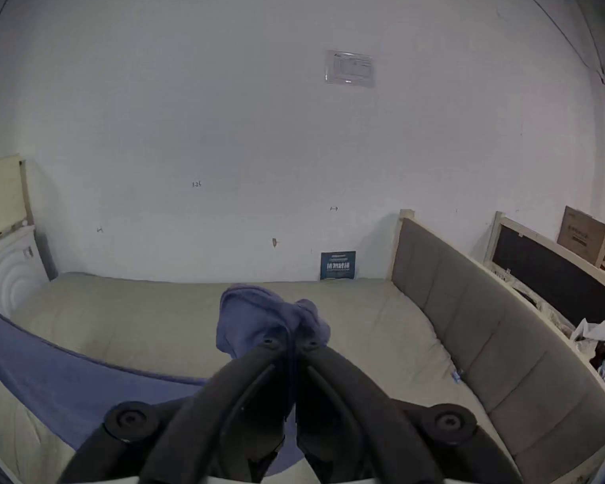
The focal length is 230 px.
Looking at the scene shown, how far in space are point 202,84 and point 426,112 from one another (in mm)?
1021

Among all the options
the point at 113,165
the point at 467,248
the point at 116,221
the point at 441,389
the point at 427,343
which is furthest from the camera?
the point at 467,248

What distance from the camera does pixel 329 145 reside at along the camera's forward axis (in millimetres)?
887

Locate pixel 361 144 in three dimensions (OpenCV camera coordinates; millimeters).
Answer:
(258, -421, 896)

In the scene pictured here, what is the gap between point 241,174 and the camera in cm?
89.6

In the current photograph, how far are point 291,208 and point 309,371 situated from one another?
0.922 meters

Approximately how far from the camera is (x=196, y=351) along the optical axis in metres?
0.625

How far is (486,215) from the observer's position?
110.4 cm

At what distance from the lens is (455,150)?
0.937 m

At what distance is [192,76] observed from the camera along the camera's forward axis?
0.703m

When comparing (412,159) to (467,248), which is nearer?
(412,159)

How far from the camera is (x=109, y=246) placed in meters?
0.938

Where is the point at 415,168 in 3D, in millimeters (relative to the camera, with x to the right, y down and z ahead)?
(543, -348, 957)

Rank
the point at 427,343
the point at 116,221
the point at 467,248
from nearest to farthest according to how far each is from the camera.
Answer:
the point at 427,343 → the point at 116,221 → the point at 467,248

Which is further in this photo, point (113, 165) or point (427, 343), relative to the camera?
point (113, 165)

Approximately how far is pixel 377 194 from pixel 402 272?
37.2 cm

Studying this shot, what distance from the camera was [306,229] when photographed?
3.352ft

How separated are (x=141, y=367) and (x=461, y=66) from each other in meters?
1.905

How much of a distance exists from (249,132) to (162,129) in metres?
0.399

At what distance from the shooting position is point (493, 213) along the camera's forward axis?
43.54 inches

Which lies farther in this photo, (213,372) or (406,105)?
(406,105)

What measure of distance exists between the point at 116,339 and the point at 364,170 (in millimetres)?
1227

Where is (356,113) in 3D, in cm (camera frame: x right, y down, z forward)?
(23.7, -54.4, 84.3)
